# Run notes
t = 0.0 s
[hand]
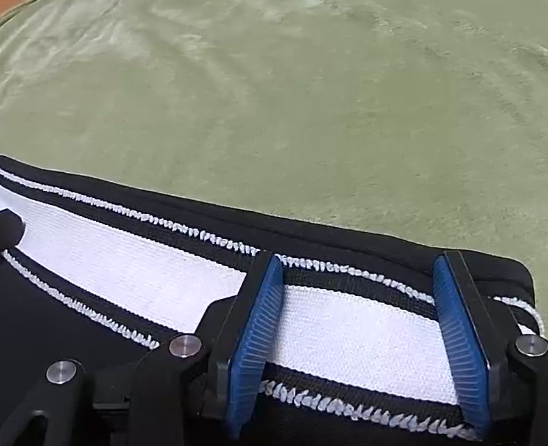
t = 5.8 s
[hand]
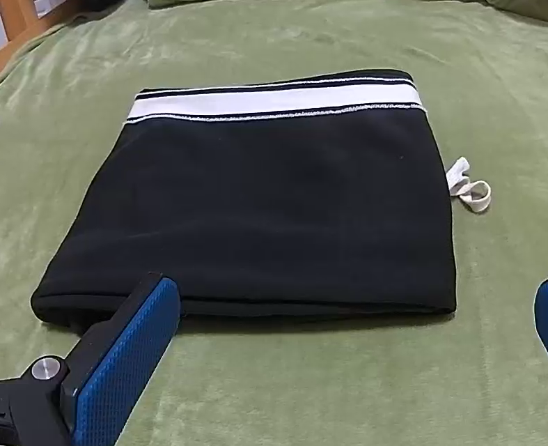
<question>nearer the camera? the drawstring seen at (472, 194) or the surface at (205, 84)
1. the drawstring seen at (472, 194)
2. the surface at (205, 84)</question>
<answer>1.</answer>
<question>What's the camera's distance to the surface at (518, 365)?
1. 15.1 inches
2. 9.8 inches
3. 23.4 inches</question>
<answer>2.</answer>
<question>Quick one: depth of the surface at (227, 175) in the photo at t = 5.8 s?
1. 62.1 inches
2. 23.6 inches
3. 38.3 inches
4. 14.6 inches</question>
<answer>4.</answer>
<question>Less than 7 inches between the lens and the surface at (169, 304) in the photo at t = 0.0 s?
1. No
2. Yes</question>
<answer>2.</answer>
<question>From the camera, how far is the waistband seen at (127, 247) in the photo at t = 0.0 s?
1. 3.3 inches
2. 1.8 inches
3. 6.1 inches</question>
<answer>3.</answer>
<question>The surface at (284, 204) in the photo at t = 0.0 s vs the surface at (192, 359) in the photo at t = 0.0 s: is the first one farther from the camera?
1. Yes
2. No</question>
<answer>1.</answer>
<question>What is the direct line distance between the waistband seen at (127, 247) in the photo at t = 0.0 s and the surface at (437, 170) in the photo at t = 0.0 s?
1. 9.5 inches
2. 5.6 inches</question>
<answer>2.</answer>
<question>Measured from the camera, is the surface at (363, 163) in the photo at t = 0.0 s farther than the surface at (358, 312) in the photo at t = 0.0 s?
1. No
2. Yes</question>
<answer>2.</answer>
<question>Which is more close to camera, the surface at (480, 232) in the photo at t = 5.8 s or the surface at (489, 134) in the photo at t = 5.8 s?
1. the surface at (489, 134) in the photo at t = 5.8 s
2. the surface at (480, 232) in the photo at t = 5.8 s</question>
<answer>2.</answer>
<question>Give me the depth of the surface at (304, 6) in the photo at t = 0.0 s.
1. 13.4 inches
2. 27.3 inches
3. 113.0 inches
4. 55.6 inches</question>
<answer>1.</answer>
